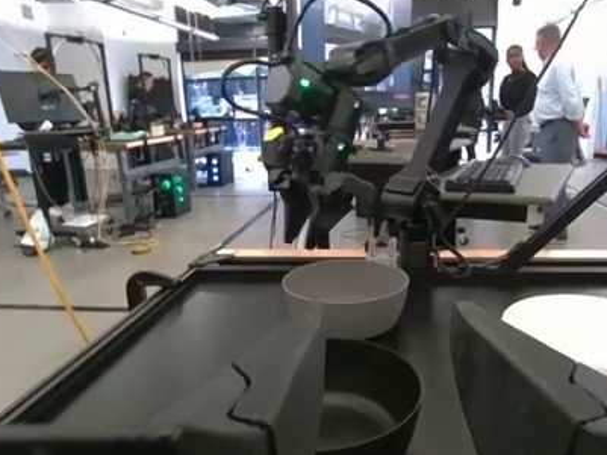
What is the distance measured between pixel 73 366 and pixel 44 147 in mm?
4772

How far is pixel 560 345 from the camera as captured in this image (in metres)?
0.481

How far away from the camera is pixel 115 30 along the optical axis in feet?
18.348

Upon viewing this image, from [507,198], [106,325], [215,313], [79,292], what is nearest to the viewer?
[215,313]

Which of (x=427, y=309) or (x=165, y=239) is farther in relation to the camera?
(x=165, y=239)

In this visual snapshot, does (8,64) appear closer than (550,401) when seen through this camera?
No

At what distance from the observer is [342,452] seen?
31.7 cm

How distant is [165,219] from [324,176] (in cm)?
493.2

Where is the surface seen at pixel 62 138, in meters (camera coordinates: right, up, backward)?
(-2.223, 0.825, -4.752)

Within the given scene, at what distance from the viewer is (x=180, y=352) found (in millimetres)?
582

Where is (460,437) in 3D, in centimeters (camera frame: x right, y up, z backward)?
(13.2, -17.7, -39.6)

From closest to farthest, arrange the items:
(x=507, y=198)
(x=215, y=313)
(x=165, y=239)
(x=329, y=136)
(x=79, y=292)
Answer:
1. (x=329, y=136)
2. (x=215, y=313)
3. (x=507, y=198)
4. (x=79, y=292)
5. (x=165, y=239)

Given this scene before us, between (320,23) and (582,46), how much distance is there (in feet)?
13.698

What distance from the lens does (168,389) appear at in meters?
0.507

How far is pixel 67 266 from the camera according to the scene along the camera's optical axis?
4.063 m

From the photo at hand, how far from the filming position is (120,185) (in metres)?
5.183

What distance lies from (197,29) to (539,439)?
6144 millimetres

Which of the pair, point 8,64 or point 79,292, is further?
point 8,64

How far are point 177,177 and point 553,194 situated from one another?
476.1 cm

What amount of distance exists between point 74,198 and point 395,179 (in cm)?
482.0

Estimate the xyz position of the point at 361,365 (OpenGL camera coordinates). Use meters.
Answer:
(0.055, -0.130, -0.455)

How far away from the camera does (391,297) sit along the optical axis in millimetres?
559

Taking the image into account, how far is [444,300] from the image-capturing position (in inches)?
26.49
